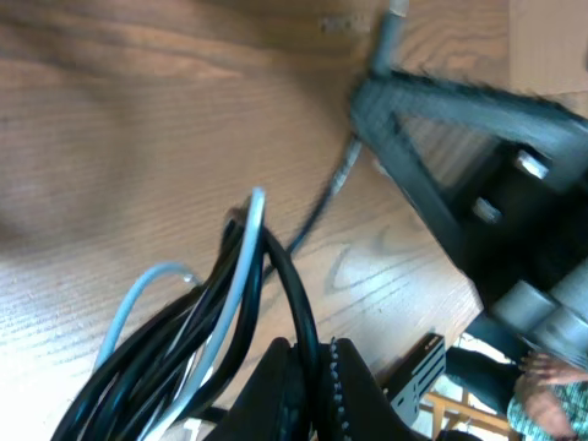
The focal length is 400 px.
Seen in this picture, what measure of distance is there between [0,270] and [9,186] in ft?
0.147

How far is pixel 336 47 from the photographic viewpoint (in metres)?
0.387

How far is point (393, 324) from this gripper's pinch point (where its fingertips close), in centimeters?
45.5

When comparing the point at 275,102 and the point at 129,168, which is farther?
the point at 275,102

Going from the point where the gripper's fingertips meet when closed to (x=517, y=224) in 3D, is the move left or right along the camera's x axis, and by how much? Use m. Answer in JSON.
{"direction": "right", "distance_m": 0.072}

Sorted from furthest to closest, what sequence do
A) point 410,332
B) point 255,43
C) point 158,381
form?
point 410,332 → point 255,43 → point 158,381

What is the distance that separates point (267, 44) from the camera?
32.9 centimetres

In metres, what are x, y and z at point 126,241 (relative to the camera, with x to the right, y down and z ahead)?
(-0.109, 0.014, 0.264)

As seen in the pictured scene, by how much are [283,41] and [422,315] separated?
425mm

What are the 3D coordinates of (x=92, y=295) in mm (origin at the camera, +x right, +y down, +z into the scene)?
(-125, 47, 252)

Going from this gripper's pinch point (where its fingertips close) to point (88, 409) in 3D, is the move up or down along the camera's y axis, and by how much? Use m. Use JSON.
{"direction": "down", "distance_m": 0.018}

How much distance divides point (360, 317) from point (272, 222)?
0.608ft

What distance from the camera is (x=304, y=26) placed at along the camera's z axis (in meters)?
0.355

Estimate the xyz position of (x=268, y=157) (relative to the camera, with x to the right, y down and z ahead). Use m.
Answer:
(-0.021, -0.054, 0.342)

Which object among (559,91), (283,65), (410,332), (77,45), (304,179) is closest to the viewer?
(77,45)

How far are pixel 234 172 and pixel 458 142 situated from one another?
211 mm

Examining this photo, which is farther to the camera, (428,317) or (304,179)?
(428,317)

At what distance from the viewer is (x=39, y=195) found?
0.748ft

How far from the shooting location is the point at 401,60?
47.0 cm

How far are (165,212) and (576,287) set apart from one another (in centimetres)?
24.2

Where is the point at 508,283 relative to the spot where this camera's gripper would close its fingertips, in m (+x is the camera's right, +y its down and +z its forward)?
(0.066, -0.013, 0.031)

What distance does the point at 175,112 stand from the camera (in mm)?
279

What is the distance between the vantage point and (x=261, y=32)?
12.69 inches

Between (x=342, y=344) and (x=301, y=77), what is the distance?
1.028 ft

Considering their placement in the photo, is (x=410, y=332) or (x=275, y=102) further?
(x=410, y=332)

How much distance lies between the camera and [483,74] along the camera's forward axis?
647 millimetres

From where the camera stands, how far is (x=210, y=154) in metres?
0.301
